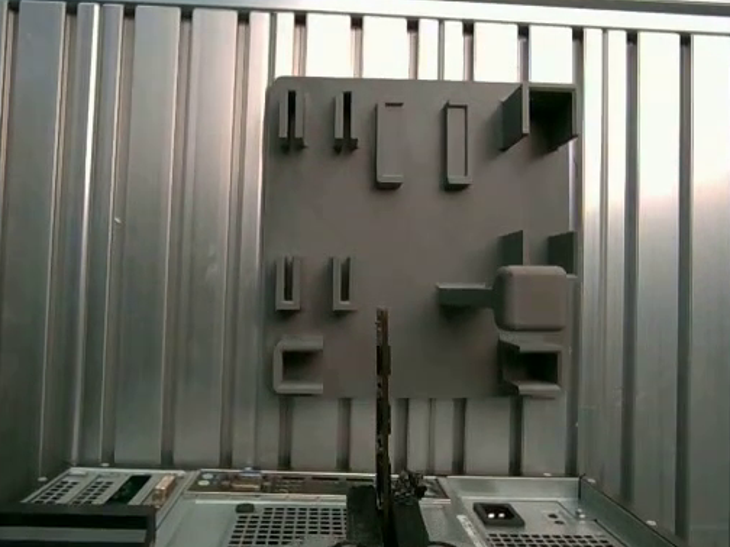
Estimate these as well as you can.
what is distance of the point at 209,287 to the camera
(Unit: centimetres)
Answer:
Approx. 38 centimetres
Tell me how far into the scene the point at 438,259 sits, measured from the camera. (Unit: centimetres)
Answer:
Approx. 39 centimetres
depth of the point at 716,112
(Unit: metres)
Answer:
Approx. 0.42 metres
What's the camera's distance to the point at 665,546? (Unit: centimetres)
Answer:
Approx. 29 centimetres
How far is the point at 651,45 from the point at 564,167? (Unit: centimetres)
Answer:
Approx. 11 centimetres
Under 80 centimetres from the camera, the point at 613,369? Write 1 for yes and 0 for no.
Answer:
1
